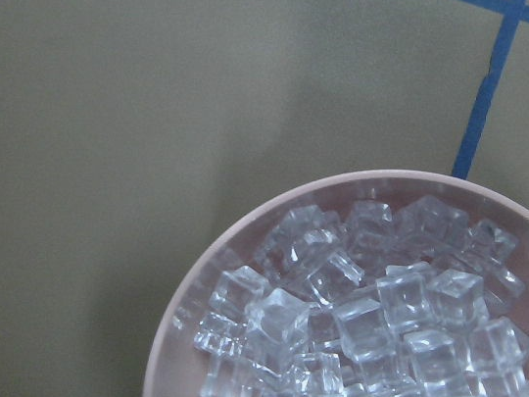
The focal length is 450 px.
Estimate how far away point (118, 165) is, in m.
0.284
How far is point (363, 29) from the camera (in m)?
0.282
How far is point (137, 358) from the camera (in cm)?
28.2
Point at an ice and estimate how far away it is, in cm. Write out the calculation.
Location: (408, 308)
Endpoints: (398, 277), (413, 330)
Span in pixels = √((413 - 398)² + (330 - 277)²) = 55 px
True span ≈ 2.6 cm
Depth = focal length · true span / span in pixels = 450 · 2.6 / 55 = 21.3 cm
